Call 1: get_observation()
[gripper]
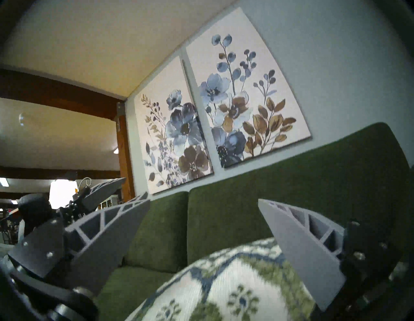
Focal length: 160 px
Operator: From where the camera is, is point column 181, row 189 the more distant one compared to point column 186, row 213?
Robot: Yes
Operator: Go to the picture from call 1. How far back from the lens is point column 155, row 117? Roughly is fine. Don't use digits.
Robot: One hundred sixty-two centimetres
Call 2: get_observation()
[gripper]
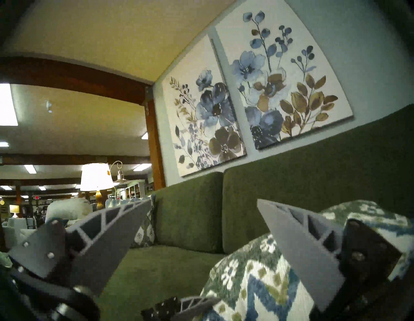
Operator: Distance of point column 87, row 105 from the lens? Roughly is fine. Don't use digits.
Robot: Two hundred twenty-four centimetres
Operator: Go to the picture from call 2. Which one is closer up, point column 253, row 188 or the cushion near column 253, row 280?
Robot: The cushion near column 253, row 280
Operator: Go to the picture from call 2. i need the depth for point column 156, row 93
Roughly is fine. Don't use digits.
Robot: Two hundred eight centimetres
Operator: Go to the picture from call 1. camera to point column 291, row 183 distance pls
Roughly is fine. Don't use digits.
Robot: Fifty-seven centimetres
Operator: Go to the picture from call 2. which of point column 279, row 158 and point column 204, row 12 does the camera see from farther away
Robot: Point column 204, row 12
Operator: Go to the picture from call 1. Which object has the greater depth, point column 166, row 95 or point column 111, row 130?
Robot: Point column 111, row 130
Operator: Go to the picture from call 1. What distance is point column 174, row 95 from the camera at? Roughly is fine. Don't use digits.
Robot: One hundred forty-seven centimetres
